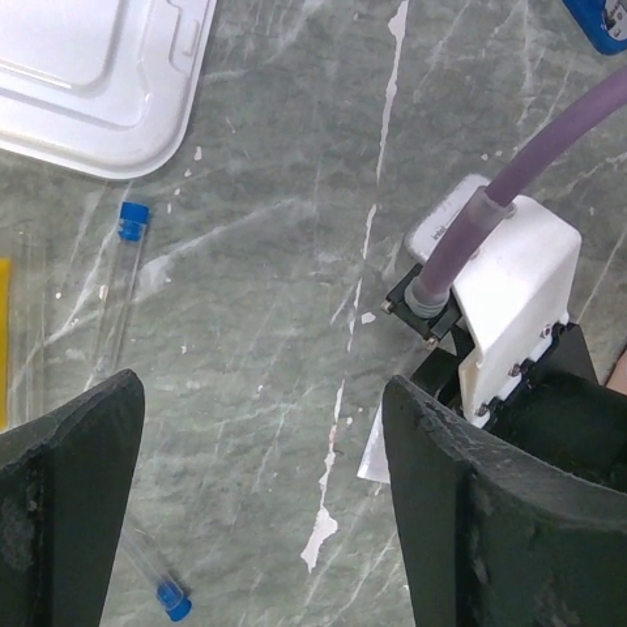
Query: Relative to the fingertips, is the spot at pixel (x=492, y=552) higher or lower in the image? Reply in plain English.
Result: The spot at pixel (x=492, y=552) is lower in the image.
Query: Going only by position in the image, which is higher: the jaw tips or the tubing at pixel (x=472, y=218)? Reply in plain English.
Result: In the image, the tubing at pixel (x=472, y=218) appears higher than the jaw tips.
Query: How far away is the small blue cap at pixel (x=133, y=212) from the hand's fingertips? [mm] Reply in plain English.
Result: From the fingertips, the distance to the small blue cap at pixel (x=133, y=212) comes to 147 millimeters.
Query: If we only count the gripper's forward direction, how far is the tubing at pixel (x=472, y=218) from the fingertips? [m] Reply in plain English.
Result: Looking down the gripper's axis, the fingertips are behind the tubing at pixel (x=472, y=218) by 0.040 meters.
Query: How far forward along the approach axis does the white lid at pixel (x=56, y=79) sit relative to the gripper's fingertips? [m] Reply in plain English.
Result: The remaining forward travel before the fingers are even with the white lid at pixel (x=56, y=79) is 0.151 meters.
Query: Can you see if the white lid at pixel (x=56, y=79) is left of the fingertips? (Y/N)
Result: Y
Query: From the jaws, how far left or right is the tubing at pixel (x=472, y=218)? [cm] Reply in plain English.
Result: The sideways correction needed to align the end effector with the tubing at pixel (x=472, y=218) is 5.8 centimeters right.
